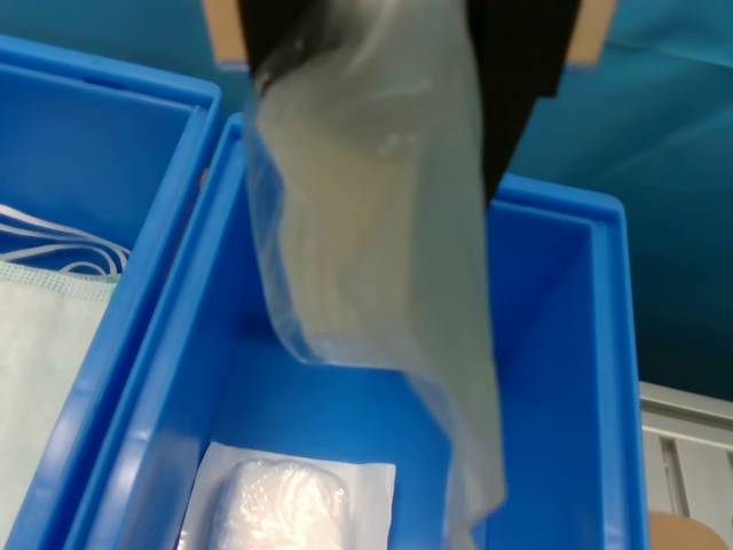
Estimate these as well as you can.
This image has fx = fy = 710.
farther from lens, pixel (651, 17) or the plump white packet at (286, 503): pixel (651, 17)
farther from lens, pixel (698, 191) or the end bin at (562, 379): pixel (698, 191)
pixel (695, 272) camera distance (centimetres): 49.2
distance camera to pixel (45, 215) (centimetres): 35.2
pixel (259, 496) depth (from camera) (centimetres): 27.7
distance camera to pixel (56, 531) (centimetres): 18.9
